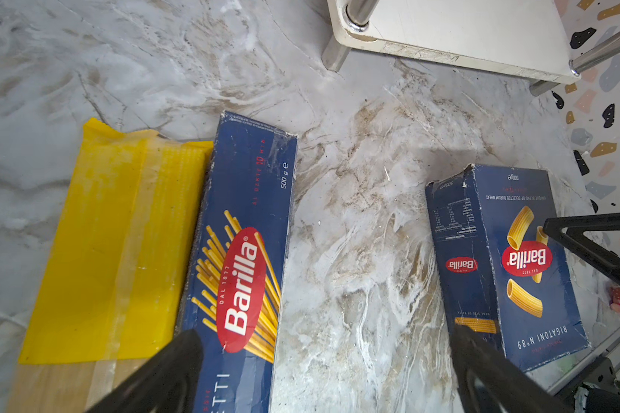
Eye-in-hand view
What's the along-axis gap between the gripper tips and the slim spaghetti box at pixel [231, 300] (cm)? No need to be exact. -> Approx. 7 centimetres
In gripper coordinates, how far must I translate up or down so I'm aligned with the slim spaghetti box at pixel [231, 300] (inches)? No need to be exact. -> 2 inches down
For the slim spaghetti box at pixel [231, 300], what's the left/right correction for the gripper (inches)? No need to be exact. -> 3 inches to the left
